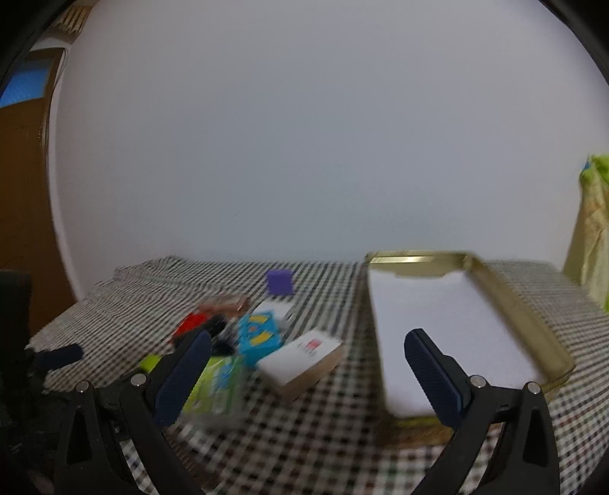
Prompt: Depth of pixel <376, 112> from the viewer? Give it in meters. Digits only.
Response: 0.367

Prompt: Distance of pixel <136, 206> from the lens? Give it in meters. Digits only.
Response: 0.576

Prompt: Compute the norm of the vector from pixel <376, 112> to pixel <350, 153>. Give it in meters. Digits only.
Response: 0.099

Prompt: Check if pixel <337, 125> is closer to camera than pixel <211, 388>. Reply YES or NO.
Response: NO

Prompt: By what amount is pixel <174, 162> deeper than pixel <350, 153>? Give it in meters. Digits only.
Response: 0.090

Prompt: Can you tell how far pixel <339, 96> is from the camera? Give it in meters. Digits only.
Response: 0.369

